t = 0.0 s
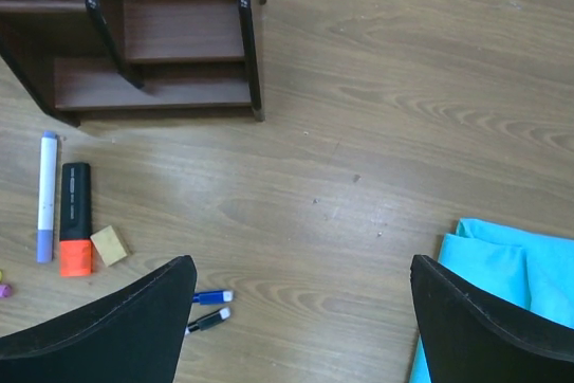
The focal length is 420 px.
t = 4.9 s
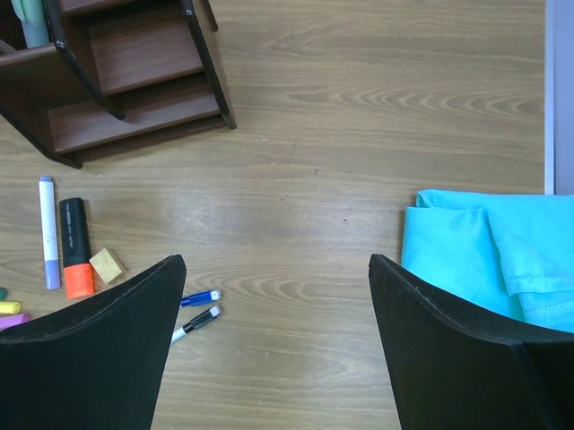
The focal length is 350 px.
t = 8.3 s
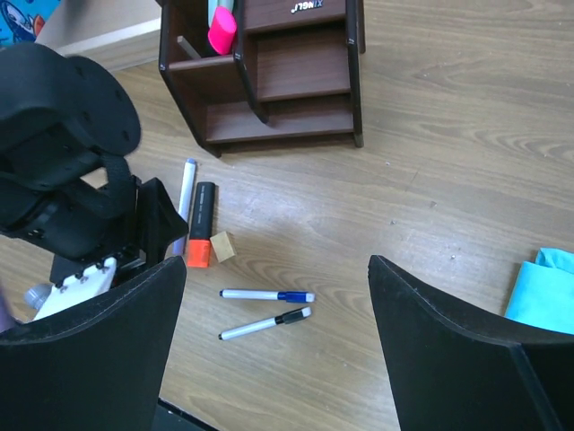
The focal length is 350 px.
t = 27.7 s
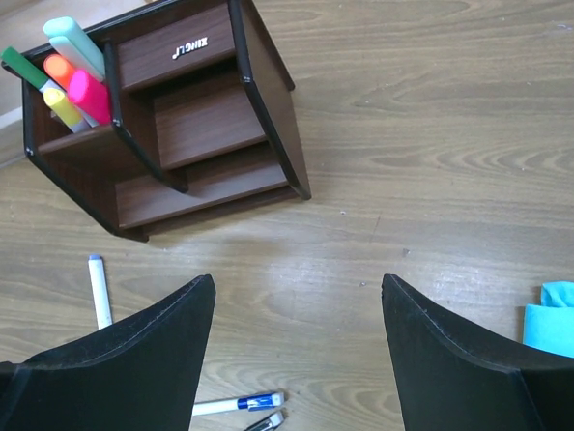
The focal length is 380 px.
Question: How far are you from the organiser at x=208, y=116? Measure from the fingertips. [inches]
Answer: approx. 8.1 in

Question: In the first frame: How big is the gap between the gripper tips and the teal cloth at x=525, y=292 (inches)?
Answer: approx. 12.4 in

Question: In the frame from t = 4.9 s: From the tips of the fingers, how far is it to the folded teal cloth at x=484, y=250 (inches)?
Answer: approx. 10.7 in

